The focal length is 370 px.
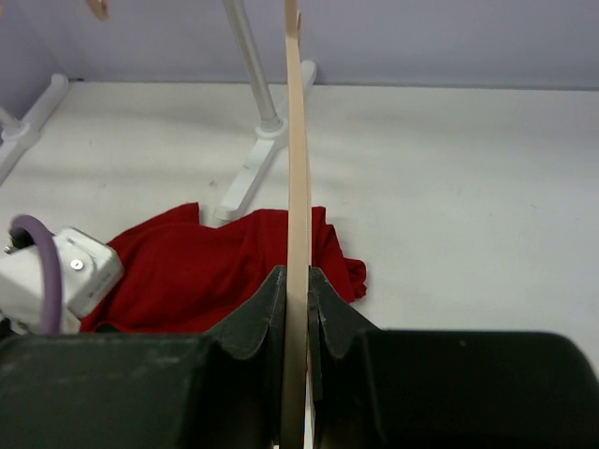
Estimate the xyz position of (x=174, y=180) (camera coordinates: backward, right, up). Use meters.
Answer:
(-0.584, -0.193, 0.068)

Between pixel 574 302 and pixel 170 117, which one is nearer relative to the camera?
pixel 574 302

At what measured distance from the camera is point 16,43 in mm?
748

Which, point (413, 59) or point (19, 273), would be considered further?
point (413, 59)

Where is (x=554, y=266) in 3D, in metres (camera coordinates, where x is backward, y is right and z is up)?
(-0.401, 0.284, -0.047)

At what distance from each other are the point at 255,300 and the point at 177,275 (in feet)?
1.13

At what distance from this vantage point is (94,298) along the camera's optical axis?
22.2cm

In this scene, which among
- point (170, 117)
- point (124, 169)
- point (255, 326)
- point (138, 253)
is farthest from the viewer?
point (170, 117)

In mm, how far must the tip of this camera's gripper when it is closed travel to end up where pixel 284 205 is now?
370

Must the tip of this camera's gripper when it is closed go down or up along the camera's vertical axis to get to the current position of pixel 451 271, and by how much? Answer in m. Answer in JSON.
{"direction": "down", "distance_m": 0.034}

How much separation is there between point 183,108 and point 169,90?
8.3 centimetres

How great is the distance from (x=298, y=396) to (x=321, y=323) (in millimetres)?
23

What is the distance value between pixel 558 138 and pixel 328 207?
335 millimetres

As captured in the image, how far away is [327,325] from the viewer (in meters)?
0.09

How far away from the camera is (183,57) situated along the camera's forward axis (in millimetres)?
742

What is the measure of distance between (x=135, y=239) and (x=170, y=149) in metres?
0.23

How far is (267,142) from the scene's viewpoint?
22.48 inches

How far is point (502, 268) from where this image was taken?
409 millimetres

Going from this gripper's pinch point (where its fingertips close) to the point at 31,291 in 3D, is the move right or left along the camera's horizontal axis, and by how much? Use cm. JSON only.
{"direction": "left", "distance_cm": 14.4}

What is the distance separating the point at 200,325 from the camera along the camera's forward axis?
0.42 meters

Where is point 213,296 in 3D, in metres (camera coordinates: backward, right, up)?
(-0.415, -0.093, -0.082)

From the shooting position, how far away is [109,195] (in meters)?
0.58

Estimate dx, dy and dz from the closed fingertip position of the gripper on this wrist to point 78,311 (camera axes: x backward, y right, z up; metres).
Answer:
(-0.062, -0.126, -0.031)

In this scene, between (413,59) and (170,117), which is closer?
(413,59)

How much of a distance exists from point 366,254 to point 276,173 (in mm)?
193

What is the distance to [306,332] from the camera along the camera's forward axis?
106mm

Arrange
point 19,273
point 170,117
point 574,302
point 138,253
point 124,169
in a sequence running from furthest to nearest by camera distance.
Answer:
point 170,117 > point 124,169 > point 138,253 > point 574,302 > point 19,273
